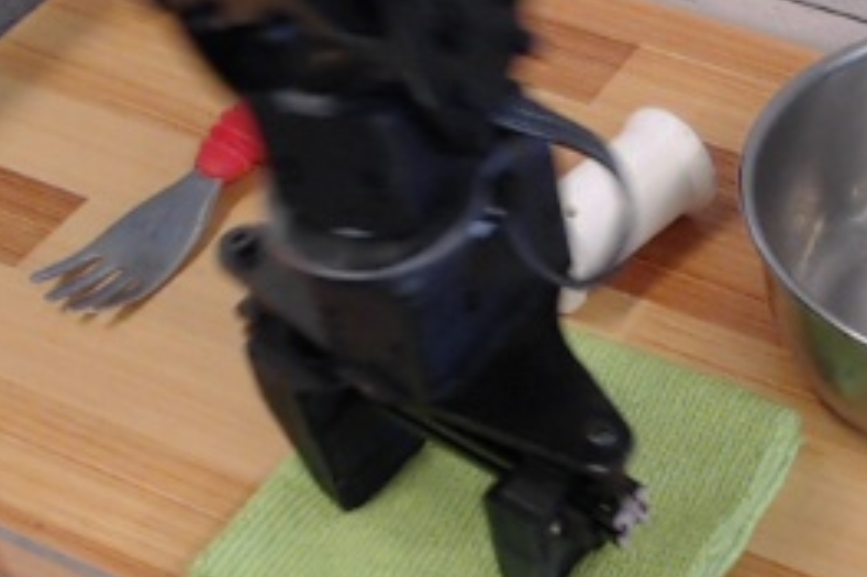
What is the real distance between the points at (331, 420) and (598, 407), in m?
0.08
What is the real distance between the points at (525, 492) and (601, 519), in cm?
1.6
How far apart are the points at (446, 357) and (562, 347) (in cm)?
2.4
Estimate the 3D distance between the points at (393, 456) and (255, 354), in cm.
5.2
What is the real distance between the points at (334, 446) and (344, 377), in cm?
2.4
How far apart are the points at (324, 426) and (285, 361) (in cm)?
2.1
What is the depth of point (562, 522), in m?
0.40
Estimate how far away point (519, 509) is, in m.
0.39
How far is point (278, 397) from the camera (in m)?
0.42
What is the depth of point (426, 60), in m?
0.32
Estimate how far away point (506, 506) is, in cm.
39.0
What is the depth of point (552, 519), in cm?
39.2
